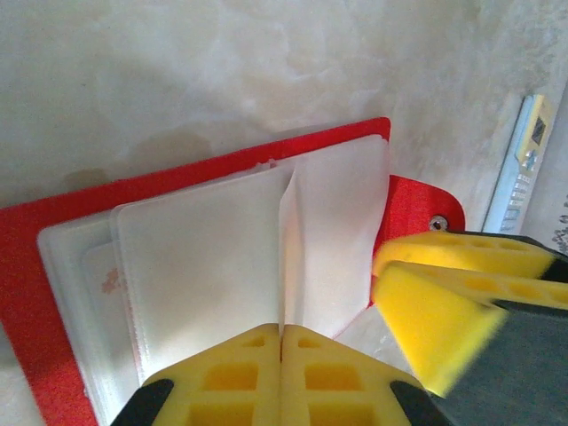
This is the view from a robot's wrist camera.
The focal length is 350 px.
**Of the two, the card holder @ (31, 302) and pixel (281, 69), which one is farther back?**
That would be pixel (281, 69).

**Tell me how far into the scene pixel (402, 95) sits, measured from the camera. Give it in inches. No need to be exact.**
About 7 in.

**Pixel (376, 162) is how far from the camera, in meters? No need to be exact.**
Maybe 0.16 m.

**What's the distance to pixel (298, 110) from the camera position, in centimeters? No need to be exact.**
The camera is 12 cm from pixel (298, 110).

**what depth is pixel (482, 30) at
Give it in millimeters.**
The depth is 220 mm.

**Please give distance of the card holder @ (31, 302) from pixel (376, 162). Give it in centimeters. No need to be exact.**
That's roughly 14 cm.

